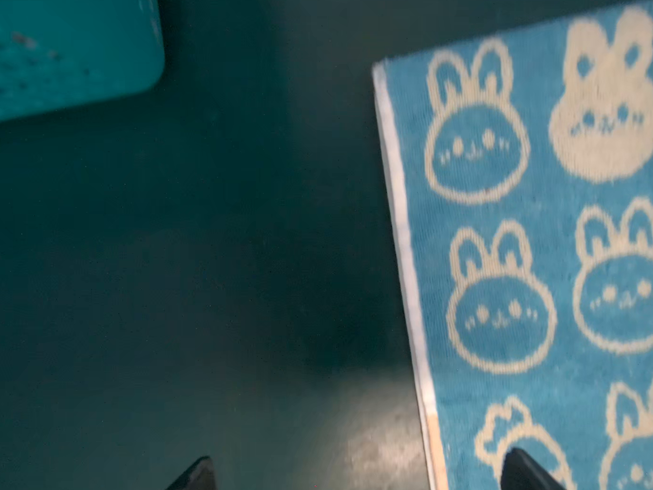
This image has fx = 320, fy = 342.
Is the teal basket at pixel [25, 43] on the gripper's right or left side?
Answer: left
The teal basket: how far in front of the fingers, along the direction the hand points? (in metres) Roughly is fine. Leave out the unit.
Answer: 0.08
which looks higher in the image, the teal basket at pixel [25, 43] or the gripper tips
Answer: the teal basket at pixel [25, 43]
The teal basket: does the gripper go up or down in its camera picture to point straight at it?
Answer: up
